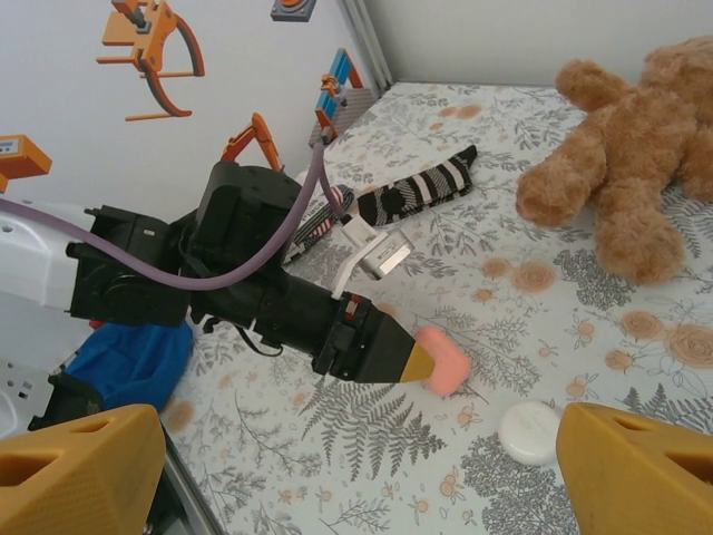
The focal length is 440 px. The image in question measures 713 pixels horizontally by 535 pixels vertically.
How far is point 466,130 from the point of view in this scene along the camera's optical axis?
2.210 feet

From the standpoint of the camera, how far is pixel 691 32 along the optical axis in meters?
0.527

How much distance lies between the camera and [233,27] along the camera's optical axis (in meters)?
0.723

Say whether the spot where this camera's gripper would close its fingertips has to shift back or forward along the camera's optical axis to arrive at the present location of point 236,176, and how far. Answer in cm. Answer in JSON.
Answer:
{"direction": "forward", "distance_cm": 21.3}

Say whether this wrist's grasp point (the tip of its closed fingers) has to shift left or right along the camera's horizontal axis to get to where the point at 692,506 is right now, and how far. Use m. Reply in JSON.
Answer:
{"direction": "right", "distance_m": 0.044}

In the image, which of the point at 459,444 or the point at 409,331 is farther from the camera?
the point at 409,331

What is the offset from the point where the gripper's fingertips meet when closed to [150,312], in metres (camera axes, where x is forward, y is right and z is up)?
(0.219, -0.148, 0.001)

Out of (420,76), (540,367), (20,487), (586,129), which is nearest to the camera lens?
(20,487)

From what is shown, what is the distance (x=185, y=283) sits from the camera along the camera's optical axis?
28.5cm

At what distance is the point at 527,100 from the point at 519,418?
1.645 ft

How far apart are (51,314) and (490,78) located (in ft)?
2.742

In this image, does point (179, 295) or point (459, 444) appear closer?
point (179, 295)

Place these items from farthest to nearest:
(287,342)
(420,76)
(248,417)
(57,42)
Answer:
(420,76) > (57,42) > (248,417) > (287,342)

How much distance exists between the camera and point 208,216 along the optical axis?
0.987 ft

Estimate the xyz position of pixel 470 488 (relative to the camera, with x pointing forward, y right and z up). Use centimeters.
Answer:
(34.7, 9.0, -17.7)

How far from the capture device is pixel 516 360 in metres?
0.401

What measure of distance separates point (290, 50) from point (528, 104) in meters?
0.436

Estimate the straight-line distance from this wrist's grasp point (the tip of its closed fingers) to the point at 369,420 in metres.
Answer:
0.349

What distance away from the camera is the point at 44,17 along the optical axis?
568 millimetres

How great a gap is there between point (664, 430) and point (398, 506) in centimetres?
33.1

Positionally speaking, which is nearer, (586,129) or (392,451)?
(392,451)

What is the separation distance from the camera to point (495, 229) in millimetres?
518

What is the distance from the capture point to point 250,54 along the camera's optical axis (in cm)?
75.7

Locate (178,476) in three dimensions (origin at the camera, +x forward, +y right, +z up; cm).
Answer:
(46.4, -19.1, -22.4)

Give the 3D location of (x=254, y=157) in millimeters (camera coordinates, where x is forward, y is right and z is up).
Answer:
(824, -194, 204)

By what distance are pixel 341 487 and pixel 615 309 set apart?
0.294m

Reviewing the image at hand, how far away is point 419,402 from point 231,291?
0.208 metres
